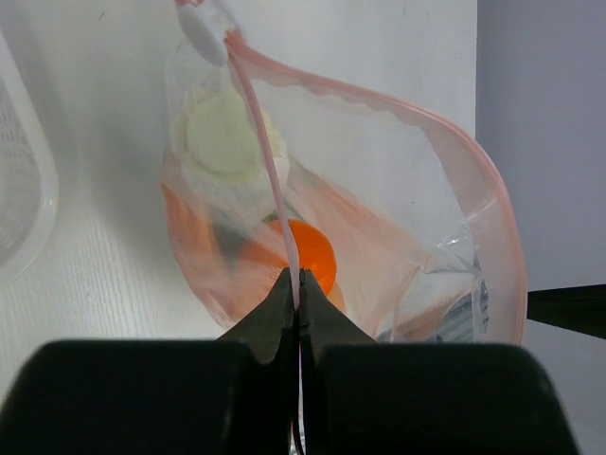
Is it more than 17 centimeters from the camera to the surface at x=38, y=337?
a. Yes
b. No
a. Yes
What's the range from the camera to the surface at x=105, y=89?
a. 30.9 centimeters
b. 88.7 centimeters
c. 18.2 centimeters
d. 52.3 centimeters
a. 30.9 centimeters
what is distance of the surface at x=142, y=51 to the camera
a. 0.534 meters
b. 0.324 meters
b. 0.324 meters
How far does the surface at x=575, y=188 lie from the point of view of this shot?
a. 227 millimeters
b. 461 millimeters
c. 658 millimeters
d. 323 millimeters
c. 658 millimeters
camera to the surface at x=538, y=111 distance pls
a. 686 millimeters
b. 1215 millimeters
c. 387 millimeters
a. 686 millimeters
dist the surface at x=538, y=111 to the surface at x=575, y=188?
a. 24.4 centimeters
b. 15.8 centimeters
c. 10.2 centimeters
b. 15.8 centimeters
